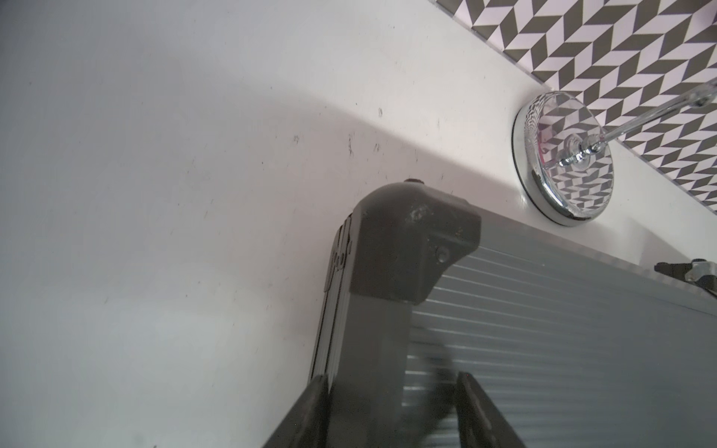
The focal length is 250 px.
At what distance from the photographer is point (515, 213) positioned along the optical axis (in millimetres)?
269

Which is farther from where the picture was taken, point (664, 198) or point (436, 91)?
point (664, 198)

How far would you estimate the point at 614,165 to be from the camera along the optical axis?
1.230 ft

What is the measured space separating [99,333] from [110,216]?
0.060 metres

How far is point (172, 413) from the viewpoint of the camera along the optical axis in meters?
0.138

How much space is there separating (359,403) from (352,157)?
167mm

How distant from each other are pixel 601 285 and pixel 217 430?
24.0 centimetres

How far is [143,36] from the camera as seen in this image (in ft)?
0.546

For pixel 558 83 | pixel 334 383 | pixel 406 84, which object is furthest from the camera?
pixel 558 83

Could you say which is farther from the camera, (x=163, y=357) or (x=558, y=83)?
(x=558, y=83)

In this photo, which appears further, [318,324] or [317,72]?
[317,72]

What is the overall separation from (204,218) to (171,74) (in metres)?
0.096

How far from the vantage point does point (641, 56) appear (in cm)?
30.7

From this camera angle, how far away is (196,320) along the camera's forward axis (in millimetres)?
149

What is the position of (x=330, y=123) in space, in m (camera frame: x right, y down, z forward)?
(-0.031, -0.081, 0.204)

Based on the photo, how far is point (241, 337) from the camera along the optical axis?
155mm

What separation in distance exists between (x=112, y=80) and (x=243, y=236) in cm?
12.0

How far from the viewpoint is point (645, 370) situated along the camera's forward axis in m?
0.152

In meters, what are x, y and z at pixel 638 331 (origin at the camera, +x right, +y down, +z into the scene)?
(0.168, 0.059, 0.155)

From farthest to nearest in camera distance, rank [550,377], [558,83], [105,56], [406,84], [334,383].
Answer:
[558,83] → [406,84] → [105,56] → [550,377] → [334,383]

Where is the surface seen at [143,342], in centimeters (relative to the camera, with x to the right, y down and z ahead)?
(-12.5, 5.9, 13.9)

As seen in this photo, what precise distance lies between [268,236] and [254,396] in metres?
0.092

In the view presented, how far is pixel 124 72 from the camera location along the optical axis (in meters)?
0.159
